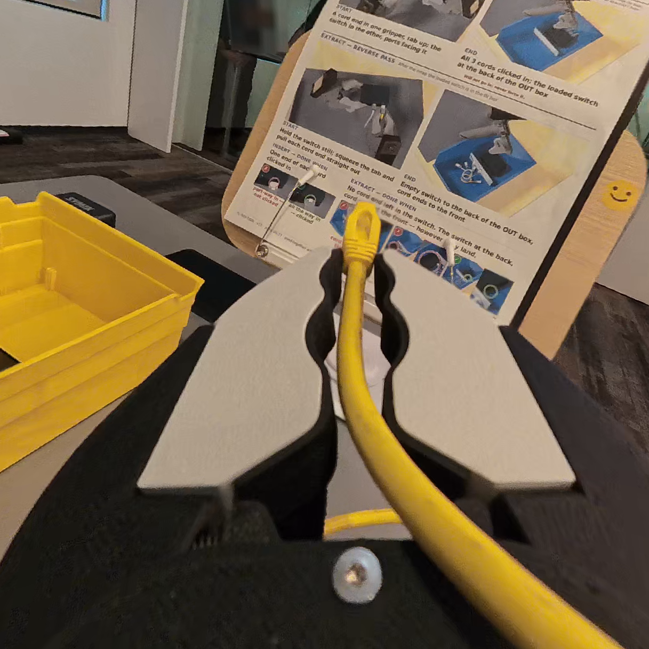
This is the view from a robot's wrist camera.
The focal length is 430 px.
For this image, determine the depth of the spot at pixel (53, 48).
2632 millimetres
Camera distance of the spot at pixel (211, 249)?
668 millimetres
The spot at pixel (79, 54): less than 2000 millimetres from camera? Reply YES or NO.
NO
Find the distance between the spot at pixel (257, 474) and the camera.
70 millimetres
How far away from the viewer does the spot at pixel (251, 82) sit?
3745 millimetres
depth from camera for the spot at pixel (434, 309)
98 millimetres
